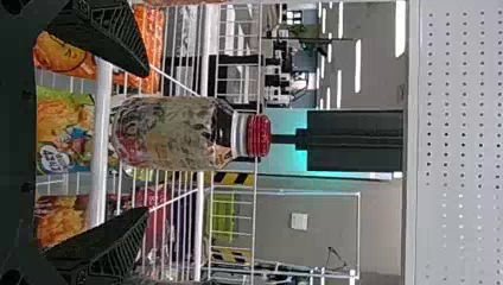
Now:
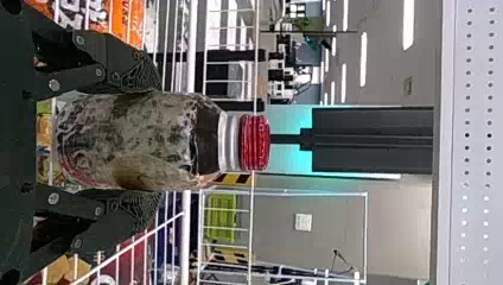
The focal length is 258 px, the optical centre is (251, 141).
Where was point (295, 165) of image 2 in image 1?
[291, 164]
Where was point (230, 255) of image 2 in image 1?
[228, 254]
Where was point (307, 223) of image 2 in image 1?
[303, 223]
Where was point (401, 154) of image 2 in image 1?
[390, 154]
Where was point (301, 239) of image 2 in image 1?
[297, 238]
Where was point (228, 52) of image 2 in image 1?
[226, 57]
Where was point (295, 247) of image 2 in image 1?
[291, 246]
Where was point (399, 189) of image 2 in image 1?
[390, 189]
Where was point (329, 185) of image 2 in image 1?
[323, 186]
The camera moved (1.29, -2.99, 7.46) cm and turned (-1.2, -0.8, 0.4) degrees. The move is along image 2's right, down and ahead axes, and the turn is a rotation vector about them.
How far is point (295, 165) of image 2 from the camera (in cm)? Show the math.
Match in image 1: (291, 164)
Lens distortion: small
With the camera's turn undone = (291, 164) rotated by (1.2, 0.8, -0.4) degrees = (295, 158)
Parallax in y = 158 - 165 = -7 px, too small to triangulate
Estimated depth ≈ 195.6 cm
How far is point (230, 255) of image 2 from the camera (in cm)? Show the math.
Match in image 1: (228, 254)
Lens distortion: small
With the camera's turn undone = (228, 254) rotated by (1.2, 0.8, -0.4) degrees = (233, 248)
Parallax in y = 248 - 255 = -7 px, too small to triangulate
Estimated depth ≈ 197.2 cm
